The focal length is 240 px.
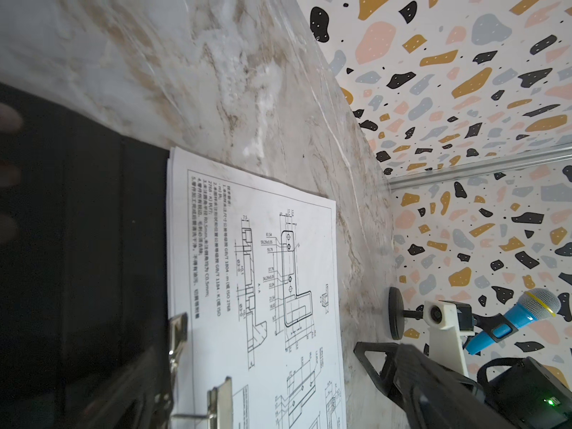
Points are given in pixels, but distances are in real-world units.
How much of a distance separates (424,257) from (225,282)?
0.737 metres

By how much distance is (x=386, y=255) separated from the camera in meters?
0.570

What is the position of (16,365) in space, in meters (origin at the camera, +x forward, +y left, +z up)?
(0.063, 0.076, -0.039)

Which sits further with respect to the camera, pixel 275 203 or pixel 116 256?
pixel 275 203

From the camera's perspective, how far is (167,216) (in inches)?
4.27

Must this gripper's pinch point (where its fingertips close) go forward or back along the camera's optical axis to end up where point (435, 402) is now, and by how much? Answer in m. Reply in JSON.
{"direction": "back", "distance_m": 0.023}

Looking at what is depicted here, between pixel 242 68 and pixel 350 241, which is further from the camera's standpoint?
pixel 350 241

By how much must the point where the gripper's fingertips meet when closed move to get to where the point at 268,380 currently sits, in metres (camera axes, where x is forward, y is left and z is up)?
(0.064, 0.008, -0.050)

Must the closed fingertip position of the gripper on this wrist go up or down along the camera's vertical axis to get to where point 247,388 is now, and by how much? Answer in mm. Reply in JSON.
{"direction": "down", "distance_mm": 43}

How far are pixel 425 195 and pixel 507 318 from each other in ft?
1.192

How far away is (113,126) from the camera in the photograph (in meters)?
0.096

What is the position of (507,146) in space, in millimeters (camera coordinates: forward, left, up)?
(617, -548, 156)

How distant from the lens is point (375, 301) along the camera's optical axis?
43.9cm

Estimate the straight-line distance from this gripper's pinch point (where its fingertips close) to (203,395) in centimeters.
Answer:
5.1

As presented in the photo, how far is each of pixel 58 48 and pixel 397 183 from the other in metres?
0.811

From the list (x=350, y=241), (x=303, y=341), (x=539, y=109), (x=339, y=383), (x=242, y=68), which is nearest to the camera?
(x=242, y=68)

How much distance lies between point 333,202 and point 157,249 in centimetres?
21.7

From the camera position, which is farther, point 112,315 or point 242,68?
point 242,68

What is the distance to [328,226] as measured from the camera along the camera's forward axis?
26.6 centimetres

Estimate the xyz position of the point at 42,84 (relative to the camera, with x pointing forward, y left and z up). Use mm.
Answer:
(79, 82, 41)

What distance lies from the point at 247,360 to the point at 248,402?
23 millimetres

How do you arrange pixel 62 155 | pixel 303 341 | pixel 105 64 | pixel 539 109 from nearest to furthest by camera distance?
1. pixel 62 155
2. pixel 105 64
3. pixel 303 341
4. pixel 539 109

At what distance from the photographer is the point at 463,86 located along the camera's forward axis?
439 millimetres

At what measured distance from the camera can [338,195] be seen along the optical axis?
32.4 cm

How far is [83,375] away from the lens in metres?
0.075

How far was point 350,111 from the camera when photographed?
0.415 metres
